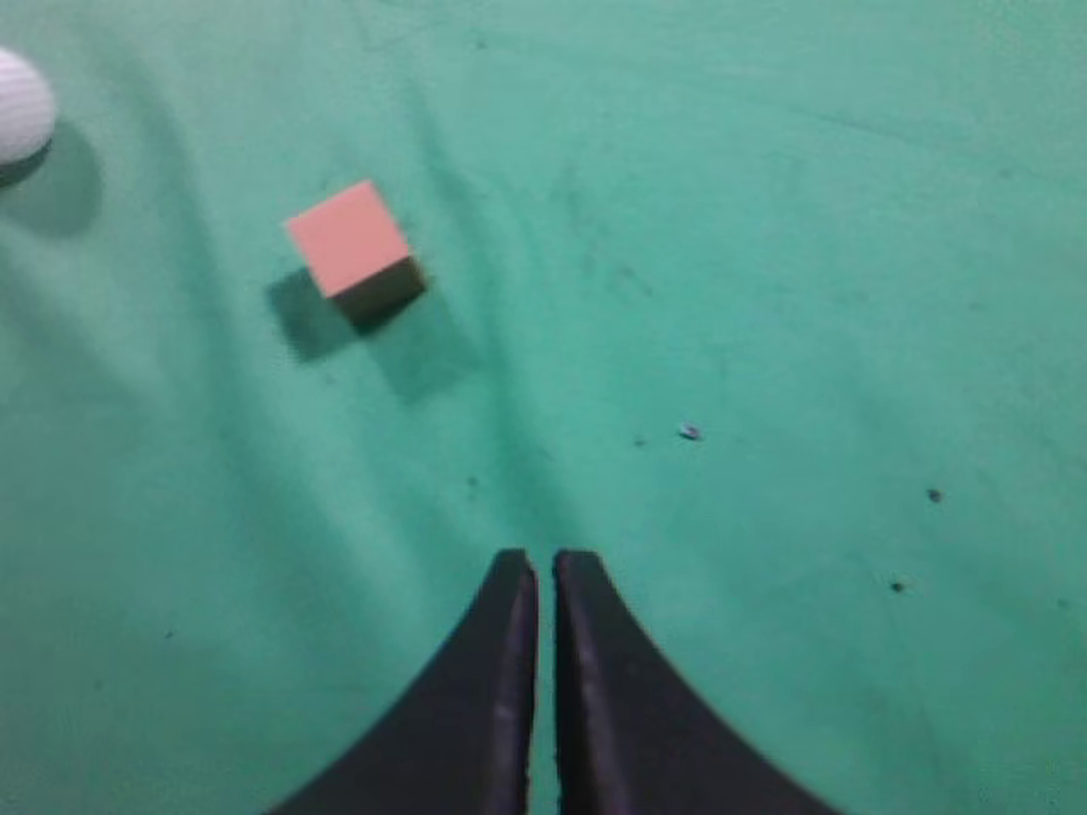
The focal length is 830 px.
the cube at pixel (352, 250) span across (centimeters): 3.2
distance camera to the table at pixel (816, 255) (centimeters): 29.5
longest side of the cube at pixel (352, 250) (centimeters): 4.5
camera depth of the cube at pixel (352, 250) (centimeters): 26.8
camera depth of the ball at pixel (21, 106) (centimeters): 28.7
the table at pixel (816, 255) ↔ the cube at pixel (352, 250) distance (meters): 0.160
